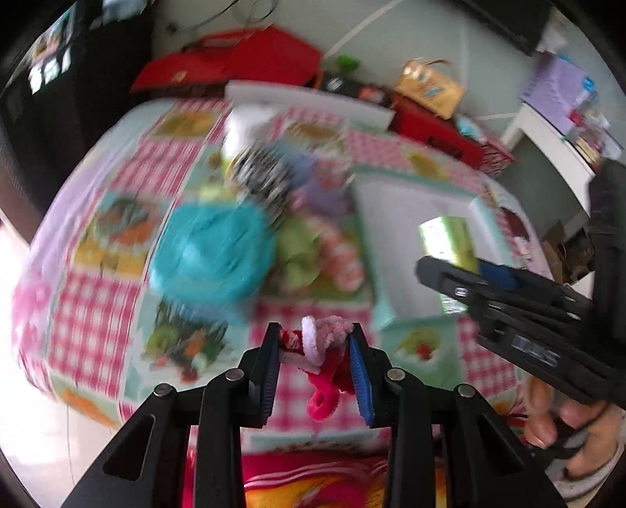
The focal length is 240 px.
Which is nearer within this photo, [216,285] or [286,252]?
[216,285]

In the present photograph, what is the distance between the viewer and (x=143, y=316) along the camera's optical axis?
0.620 feet

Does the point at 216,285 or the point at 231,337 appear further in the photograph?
the point at 231,337

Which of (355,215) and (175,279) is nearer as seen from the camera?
(175,279)

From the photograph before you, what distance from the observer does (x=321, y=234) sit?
0.733ft

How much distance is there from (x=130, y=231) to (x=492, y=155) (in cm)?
100.4

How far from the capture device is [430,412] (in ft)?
0.183

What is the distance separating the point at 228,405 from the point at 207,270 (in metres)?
0.098

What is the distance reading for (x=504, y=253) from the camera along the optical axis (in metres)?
0.329

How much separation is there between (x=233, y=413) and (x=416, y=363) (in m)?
0.223

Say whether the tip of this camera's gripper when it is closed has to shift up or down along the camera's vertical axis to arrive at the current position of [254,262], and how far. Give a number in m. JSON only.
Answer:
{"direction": "up", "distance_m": 0.039}

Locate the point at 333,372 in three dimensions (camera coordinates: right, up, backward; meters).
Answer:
(0.010, -0.050, -0.107)

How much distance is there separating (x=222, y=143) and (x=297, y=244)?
26.3 centimetres

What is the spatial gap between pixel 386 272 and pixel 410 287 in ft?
0.119

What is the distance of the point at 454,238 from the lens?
12.8cm

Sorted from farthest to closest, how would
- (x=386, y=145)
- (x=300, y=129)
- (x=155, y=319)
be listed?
1. (x=386, y=145)
2. (x=300, y=129)
3. (x=155, y=319)

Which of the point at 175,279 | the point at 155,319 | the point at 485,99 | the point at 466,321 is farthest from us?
the point at 485,99

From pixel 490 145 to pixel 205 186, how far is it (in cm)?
89.9

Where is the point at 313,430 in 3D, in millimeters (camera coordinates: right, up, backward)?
(1, -139, -173)

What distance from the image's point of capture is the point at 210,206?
0.169 metres

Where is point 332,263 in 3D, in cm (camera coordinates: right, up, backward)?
(2.0, 0.5, -23.4)

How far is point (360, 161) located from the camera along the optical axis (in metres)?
0.389

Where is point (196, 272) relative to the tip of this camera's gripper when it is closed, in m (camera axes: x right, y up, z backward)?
(-0.073, 0.033, -0.009)

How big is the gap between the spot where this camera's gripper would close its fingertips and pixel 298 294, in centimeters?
11.3

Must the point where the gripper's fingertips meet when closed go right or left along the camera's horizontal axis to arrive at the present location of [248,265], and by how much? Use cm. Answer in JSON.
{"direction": "left", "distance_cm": 4.0}

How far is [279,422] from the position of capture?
0.172 meters

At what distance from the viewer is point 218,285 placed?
141 mm
